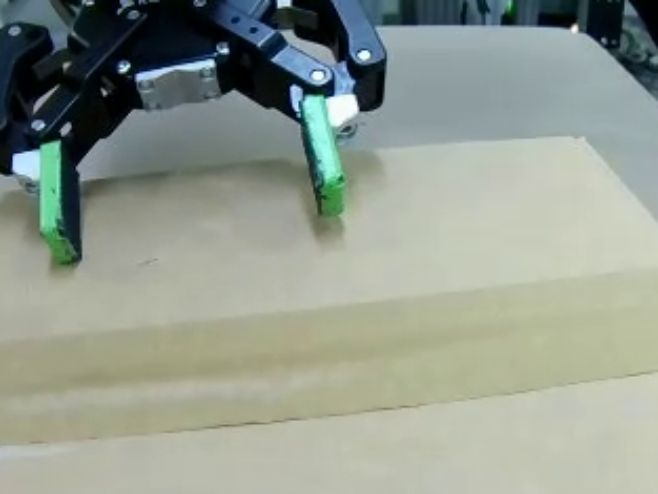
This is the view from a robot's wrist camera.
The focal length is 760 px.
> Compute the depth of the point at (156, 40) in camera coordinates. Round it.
about 0.26 m
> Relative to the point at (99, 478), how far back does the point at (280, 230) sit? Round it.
about 0.08 m
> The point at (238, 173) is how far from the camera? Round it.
about 0.28 m
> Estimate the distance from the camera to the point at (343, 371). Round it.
about 0.20 m
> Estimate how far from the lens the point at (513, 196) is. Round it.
about 0.27 m
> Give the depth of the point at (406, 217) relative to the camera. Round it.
about 0.26 m
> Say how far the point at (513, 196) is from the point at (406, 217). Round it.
about 0.04 m
